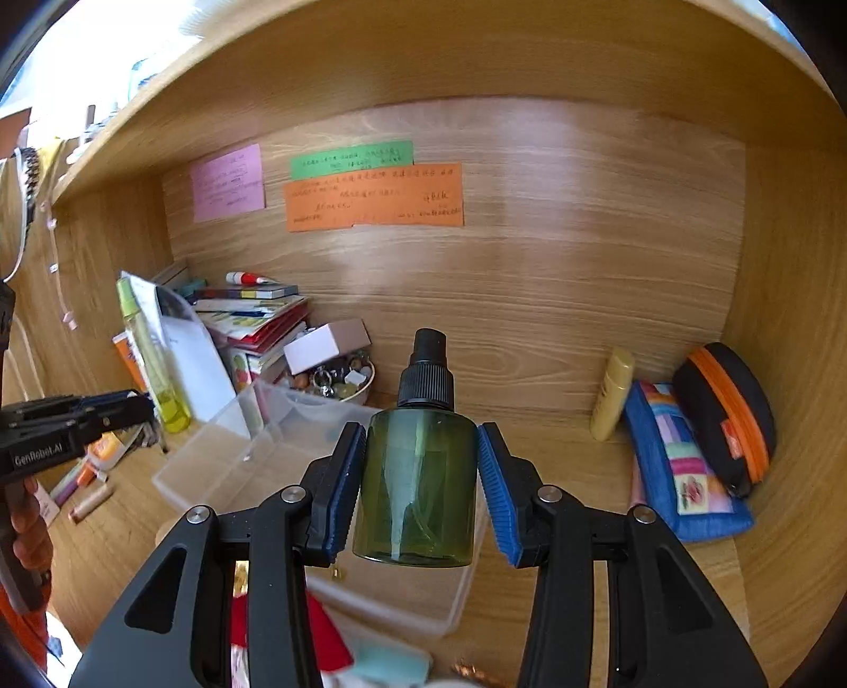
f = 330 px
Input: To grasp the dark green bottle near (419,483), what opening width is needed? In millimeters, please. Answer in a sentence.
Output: A gripper closing on the dark green bottle near (419,483) needs an opening of about 36 mm.
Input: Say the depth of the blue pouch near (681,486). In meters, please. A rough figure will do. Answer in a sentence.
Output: The blue pouch near (681,486) appears at a camera distance of 0.18 m.
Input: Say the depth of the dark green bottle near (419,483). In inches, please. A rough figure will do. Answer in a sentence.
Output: The z-distance from the camera to the dark green bottle near (419,483) is 4 in.
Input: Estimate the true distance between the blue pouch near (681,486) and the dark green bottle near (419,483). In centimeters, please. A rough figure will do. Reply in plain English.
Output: Straight-line distance, the blue pouch near (681,486) to the dark green bottle near (419,483): 24 cm.
